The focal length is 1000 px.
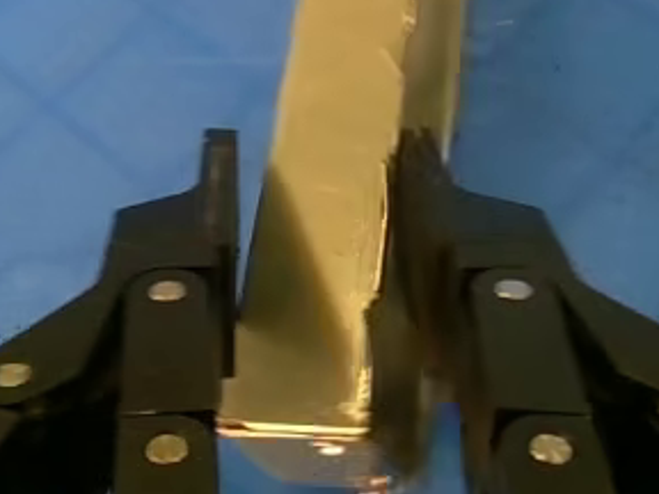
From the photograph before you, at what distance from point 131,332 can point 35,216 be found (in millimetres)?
101

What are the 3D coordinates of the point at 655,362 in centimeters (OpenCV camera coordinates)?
(3.5, 1.2, 11.2)

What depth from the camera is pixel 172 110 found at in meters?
0.212

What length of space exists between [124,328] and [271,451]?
0.161 feet

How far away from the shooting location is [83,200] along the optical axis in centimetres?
20.4

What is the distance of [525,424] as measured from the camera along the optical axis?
0.099 meters

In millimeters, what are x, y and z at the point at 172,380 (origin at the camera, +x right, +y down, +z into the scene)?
(-16, 14, 103)

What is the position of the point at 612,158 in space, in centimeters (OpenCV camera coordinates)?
(5.4, -1.7, 19.5)

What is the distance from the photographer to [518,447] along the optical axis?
97 mm

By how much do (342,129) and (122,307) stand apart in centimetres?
6.0

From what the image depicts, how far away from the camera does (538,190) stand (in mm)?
194

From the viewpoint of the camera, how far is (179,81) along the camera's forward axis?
216 millimetres

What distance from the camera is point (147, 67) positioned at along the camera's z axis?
219mm

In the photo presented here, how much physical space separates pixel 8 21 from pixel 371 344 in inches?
5.21

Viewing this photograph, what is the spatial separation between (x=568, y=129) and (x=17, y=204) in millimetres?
114

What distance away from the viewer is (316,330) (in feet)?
0.498

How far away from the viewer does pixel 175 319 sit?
0.114 m
